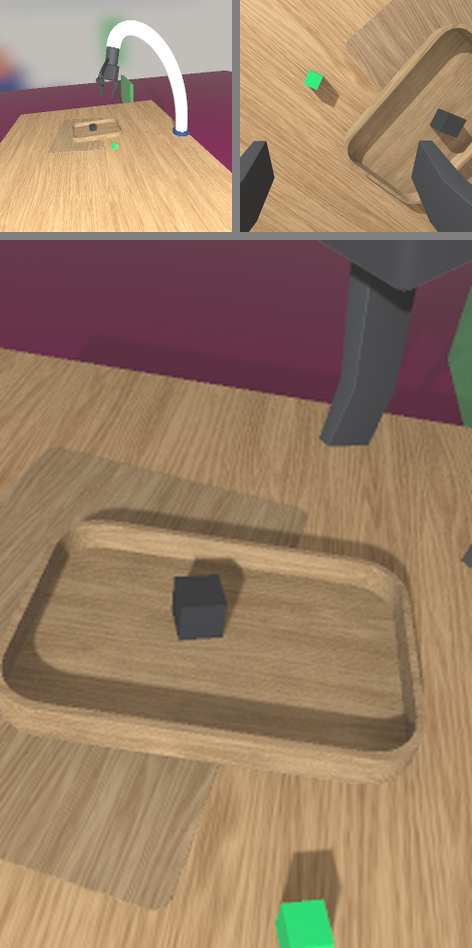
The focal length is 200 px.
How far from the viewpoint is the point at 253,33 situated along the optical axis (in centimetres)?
30.3

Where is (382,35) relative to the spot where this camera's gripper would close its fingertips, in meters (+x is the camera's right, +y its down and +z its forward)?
(0.049, -0.151, 0.241)

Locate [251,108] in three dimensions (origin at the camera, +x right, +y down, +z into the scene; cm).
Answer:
(-18.3, -1.2, 33.3)

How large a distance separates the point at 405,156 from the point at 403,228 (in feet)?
0.588

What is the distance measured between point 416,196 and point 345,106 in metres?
0.231

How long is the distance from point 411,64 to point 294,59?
19.0 centimetres

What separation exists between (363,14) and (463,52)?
179 mm

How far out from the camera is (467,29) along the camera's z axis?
31.4 cm

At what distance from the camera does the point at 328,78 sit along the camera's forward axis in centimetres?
33.6

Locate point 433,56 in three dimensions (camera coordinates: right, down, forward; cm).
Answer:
(13.0, -10.1, 34.3)

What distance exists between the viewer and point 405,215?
43.5cm

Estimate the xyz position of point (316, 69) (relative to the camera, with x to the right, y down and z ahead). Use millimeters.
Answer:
(-67, -79, 330)

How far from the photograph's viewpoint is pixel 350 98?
0.351 meters

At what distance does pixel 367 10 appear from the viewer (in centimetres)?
31.6

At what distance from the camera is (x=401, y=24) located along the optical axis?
1.069ft

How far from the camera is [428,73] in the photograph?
351mm

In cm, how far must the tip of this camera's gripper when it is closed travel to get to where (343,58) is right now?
27.1

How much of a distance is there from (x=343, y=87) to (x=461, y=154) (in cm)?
25.9

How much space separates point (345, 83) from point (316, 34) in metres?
0.092

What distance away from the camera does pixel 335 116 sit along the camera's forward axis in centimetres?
35.6
